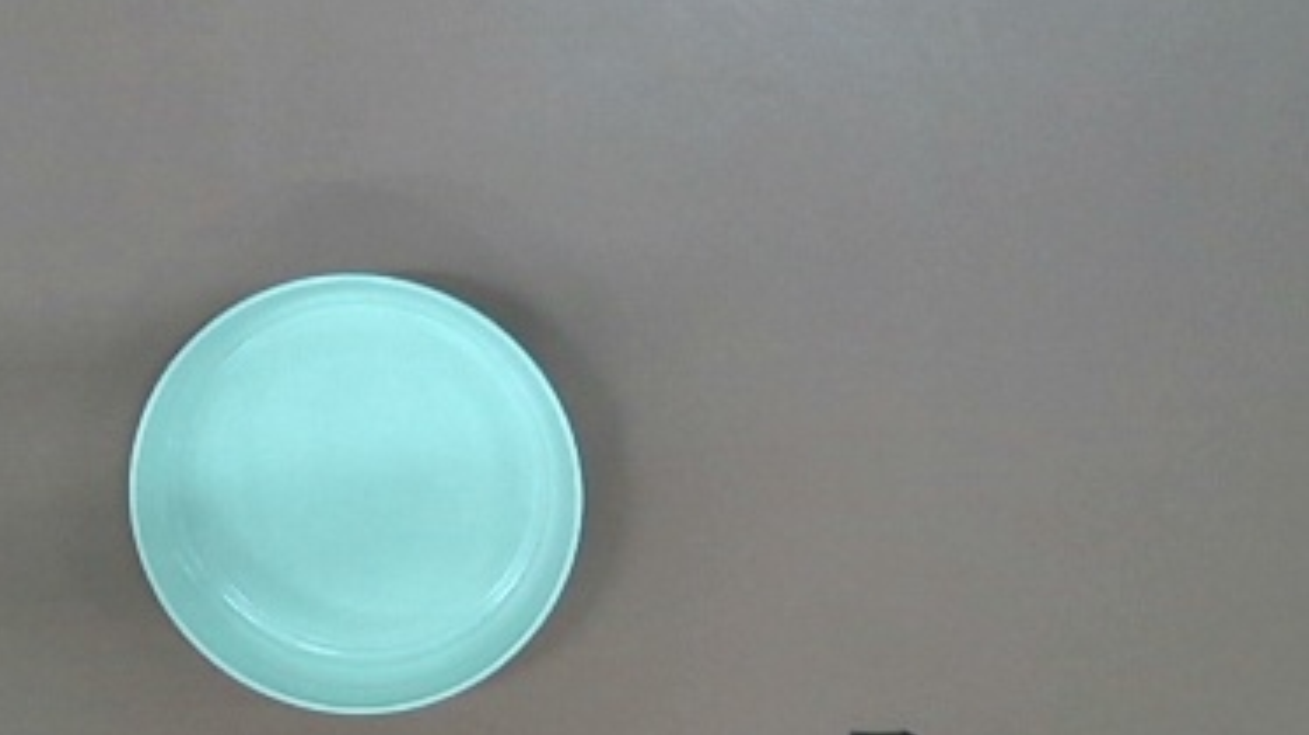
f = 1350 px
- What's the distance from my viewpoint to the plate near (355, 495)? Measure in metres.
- Its depth is about 0.610 m.
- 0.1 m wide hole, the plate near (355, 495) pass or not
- No.
